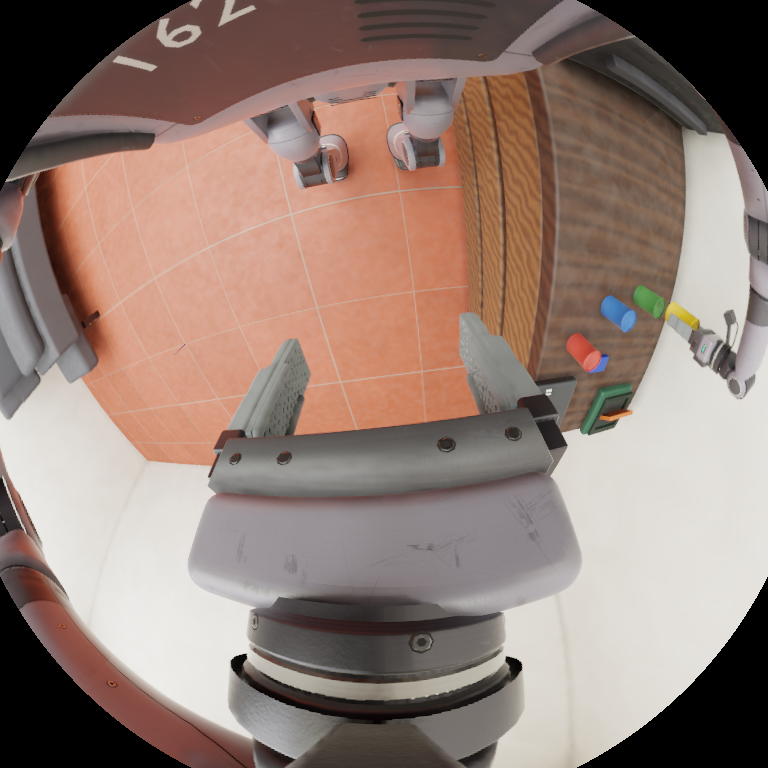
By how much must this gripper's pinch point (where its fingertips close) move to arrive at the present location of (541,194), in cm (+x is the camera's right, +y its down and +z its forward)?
(34.7, -39.1, 23.3)

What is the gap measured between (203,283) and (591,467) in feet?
7.309

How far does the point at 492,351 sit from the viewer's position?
104 millimetres

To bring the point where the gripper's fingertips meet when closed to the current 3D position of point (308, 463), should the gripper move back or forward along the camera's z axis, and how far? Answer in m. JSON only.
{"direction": "back", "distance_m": 0.089}

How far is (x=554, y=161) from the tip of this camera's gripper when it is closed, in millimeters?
503

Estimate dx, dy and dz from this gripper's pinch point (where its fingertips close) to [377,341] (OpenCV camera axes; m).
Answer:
(-0.033, -0.209, 1.253)

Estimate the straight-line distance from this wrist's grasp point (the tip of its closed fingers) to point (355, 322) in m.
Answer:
1.225

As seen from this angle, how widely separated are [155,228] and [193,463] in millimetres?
2489

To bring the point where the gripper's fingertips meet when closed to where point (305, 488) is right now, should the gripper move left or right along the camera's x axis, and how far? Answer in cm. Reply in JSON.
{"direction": "left", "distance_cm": 1.7}

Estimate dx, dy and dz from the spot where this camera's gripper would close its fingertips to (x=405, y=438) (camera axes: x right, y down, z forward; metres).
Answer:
(0.008, 0.037, -0.087)

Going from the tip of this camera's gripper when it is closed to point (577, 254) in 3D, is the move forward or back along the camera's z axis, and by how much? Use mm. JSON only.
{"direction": "forward", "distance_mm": 225}

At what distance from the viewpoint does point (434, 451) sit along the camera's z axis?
0.060 metres

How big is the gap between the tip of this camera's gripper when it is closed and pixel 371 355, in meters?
1.320

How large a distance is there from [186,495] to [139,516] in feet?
2.868

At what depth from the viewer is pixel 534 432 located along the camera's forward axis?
58mm

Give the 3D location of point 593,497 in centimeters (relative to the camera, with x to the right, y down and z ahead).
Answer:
(99.9, 54.1, 86.5)

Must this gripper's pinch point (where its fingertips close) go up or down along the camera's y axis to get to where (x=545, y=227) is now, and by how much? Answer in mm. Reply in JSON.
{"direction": "up", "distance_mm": 293}

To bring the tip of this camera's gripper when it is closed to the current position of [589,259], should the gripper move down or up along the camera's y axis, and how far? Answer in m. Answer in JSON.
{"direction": "up", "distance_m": 0.239}

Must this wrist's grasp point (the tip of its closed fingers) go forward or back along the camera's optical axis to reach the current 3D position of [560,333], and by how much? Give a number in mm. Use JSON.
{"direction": "forward", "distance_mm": 345}

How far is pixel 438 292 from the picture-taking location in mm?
1223
